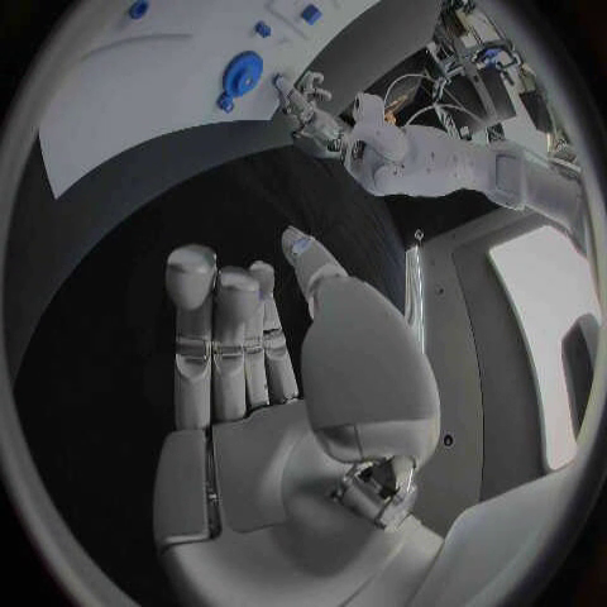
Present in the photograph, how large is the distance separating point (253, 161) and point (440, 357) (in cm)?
185.9

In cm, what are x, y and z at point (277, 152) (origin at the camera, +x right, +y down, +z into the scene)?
(-12.4, -71.6, 85.5)

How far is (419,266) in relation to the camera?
82.27 inches

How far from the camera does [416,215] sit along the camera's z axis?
2153 mm

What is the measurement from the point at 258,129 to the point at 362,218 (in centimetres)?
143.4

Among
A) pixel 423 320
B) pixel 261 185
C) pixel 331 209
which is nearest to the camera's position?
pixel 261 185

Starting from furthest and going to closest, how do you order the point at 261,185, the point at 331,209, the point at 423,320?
the point at 423,320, the point at 331,209, the point at 261,185

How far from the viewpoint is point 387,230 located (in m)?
2.026

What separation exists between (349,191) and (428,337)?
1390mm

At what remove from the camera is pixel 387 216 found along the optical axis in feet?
7.116

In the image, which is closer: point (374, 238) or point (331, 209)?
point (331, 209)

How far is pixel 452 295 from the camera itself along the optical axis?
1.397m

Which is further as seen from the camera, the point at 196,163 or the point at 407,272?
the point at 407,272

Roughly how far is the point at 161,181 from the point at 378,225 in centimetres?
207.0

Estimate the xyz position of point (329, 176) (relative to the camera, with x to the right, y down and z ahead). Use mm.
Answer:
(248, -819, 1216)

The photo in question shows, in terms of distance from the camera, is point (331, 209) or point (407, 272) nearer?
point (331, 209)

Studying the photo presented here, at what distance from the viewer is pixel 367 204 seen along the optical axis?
5.511 ft

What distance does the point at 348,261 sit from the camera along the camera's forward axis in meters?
1.193

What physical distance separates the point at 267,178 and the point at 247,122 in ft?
1.851

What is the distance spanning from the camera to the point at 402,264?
2280mm

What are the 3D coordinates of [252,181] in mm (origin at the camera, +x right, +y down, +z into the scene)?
(-219, -462, 711)

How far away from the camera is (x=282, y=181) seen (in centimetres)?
85.5

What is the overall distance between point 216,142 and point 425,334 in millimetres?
1972
